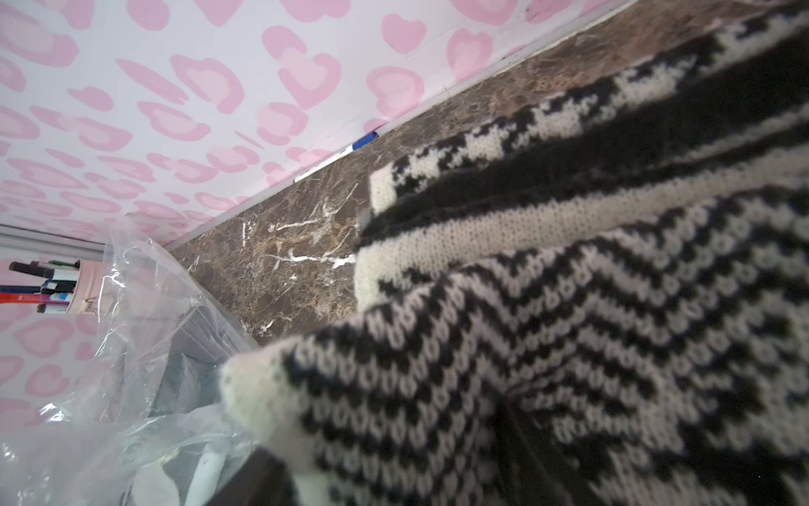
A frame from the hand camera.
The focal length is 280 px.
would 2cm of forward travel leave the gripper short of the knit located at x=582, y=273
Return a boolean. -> False
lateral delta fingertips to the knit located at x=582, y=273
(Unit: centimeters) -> right: 5.1
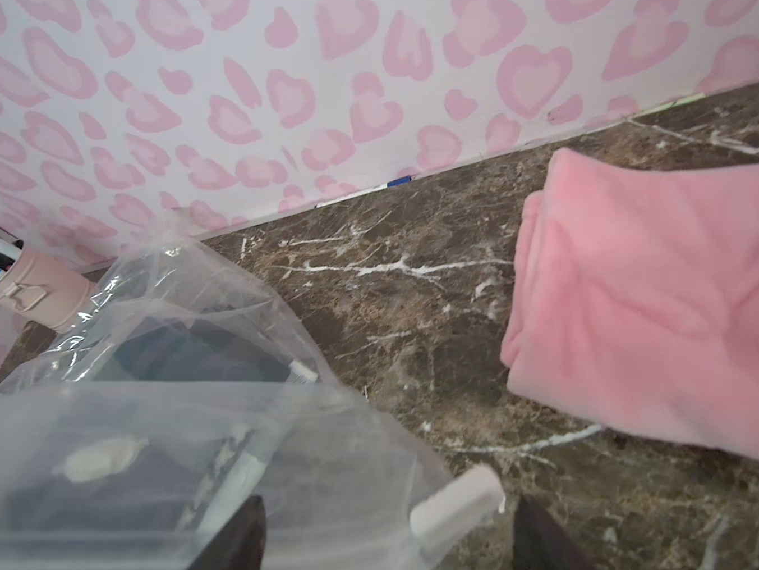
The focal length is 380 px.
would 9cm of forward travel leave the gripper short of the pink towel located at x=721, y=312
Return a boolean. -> True
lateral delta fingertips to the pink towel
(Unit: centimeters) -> right: 21.6
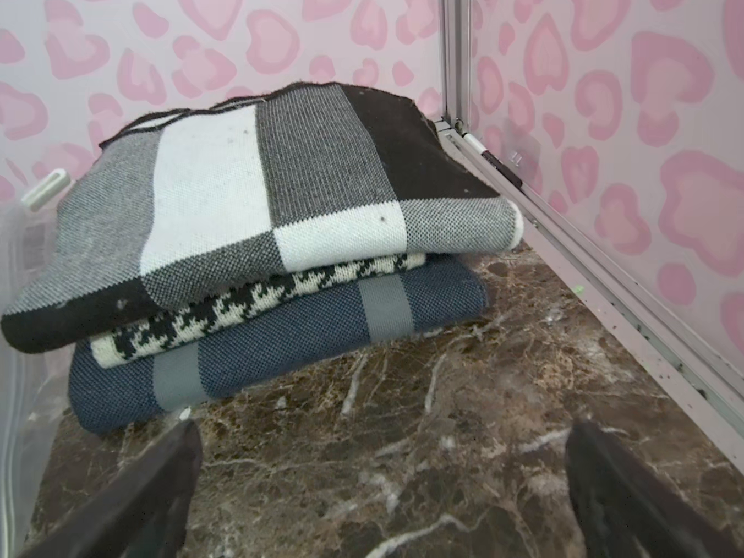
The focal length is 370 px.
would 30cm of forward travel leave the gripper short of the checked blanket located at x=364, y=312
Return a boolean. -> False
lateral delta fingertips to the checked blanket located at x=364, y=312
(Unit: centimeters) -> left: 1.3
